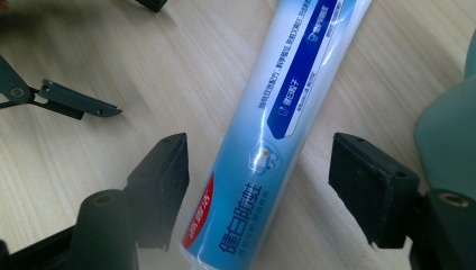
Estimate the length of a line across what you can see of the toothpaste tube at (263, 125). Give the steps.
Physical size ≈ 3.9 cm
Opposite edges: (234, 112), (303, 143)
Size in pixels = √((303 − 234)² + (143 − 112)²) = 76 px
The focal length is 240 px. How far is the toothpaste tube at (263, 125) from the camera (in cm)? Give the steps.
Distance = focal length × physical size / size in pixels = 240 × 3.9 / 76 = 12.3 cm
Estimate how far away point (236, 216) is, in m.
0.109
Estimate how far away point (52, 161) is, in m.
0.160
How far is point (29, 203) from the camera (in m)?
0.157
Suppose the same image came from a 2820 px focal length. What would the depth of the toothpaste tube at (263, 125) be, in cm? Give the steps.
Distance = focal length × physical size / size in pixels = 2820 × 3.9 / 76 = 144.7 cm
